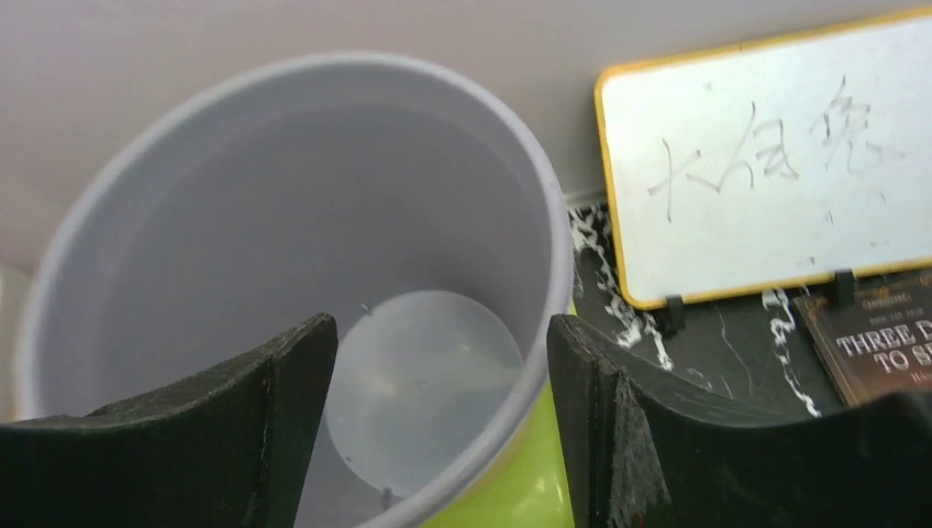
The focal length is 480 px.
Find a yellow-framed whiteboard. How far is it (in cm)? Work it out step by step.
Position in the image: (765, 134)
Opposite edges: (759, 41), (797, 285)
Size in pixels = √((797 − 759)² + (285 − 41)²) = 247 px
Actual size ≈ 21.3 cm
Distance = focal length × actual size / size in pixels = 480 × 21.3 / 247 = 41.4 cm
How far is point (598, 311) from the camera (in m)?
0.463
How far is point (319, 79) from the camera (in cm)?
25.8
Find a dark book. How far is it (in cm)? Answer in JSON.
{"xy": [872, 334], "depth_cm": 40.6}
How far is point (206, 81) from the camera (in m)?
0.351
